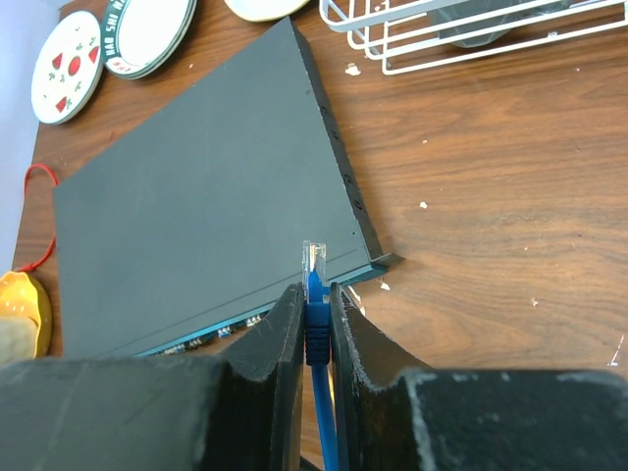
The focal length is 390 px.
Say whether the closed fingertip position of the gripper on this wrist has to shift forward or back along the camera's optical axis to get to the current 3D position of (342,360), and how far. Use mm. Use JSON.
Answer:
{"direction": "back", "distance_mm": 75}

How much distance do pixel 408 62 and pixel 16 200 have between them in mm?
733

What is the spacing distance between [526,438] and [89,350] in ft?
1.821

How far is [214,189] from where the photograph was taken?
1.371 ft

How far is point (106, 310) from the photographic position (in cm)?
47.3

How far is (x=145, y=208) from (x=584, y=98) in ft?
1.507

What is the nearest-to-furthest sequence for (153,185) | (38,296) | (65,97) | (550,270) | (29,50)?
(550,270), (153,185), (38,296), (65,97), (29,50)

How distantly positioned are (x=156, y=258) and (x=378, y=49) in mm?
335

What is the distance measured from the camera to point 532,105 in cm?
32.3

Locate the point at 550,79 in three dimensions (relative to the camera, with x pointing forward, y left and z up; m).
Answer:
(0.319, -0.192, 0.135)

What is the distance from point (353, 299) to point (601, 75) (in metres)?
0.277

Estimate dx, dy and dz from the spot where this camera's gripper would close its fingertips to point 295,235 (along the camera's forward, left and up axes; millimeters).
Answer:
(212, 23, 23)

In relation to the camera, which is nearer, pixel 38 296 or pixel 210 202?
pixel 210 202

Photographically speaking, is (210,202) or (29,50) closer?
(210,202)

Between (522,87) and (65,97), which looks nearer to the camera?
(522,87)

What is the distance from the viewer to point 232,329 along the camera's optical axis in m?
0.396

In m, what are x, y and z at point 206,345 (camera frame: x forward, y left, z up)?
(0.447, 0.134, -0.121)

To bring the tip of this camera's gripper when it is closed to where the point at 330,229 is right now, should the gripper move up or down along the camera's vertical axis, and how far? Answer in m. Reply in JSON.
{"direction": "up", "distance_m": 0.029}

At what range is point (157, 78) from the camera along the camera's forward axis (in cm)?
56.6

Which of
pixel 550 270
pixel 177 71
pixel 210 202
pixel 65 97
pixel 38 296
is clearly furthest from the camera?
pixel 65 97

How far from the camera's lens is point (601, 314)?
281 millimetres

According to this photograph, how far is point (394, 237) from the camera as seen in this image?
14.27 inches

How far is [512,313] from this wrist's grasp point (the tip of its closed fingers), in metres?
0.225

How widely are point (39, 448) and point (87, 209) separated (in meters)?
0.577

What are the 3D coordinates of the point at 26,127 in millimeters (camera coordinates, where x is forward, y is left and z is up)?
(717, 557, 216)

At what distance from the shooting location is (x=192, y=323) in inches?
15.98

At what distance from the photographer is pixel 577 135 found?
30.5 centimetres
